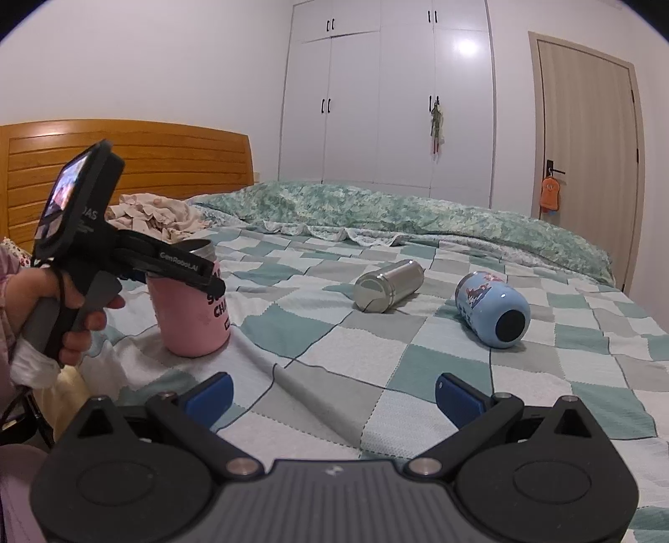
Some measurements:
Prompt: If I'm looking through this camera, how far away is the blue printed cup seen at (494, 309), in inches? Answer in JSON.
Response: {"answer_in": 14}

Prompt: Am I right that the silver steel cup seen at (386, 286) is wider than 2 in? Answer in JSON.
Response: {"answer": true}

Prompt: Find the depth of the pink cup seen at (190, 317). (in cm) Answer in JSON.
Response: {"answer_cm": 28}

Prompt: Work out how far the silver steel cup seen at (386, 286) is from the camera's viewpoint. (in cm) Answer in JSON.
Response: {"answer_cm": 45}

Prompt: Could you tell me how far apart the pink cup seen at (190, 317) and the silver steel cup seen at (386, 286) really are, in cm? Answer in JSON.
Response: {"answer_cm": 28}

